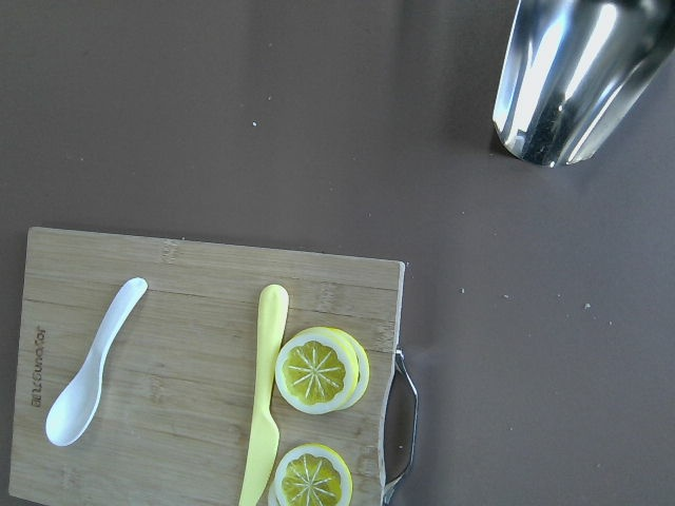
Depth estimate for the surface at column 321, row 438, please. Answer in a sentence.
The distance between the camera and the surface at column 321, row 438 comes out to 35.4 centimetres.

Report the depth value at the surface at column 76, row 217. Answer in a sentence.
In camera coordinates, the surface at column 76, row 217 has a depth of 43.2 centimetres.

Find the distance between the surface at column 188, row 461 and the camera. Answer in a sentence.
The z-distance from the camera to the surface at column 188, row 461 is 38.1 centimetres.

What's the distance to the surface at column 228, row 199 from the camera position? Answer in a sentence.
The depth of the surface at column 228, row 199 is 39.5 centimetres.

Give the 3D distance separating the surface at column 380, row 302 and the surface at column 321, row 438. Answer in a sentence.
In the real scene, the surface at column 380, row 302 and the surface at column 321, row 438 are separated by 10.8 centimetres, point to point.

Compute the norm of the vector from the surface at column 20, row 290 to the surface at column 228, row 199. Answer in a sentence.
The distance separating the surface at column 20, row 290 and the surface at column 228, row 199 is roughly 22.3 centimetres.

